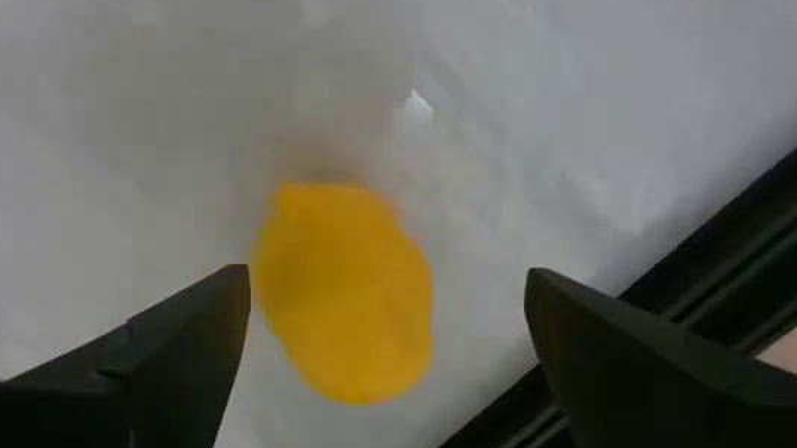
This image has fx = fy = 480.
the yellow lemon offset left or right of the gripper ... left: 0.013 meters
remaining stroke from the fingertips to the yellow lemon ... 0.027 meters
